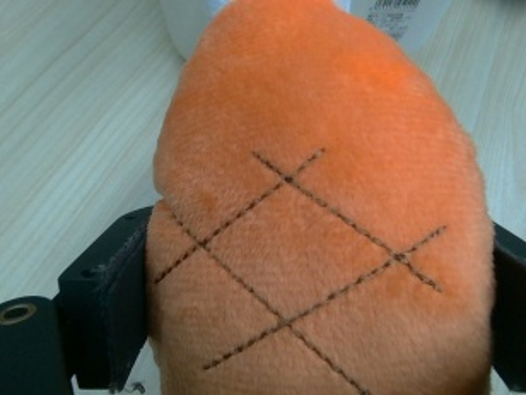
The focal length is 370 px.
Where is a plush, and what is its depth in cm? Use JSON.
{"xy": [320, 241], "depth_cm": 6.3}
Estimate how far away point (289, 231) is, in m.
0.07
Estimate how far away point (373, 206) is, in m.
0.06
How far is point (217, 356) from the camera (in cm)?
6.5
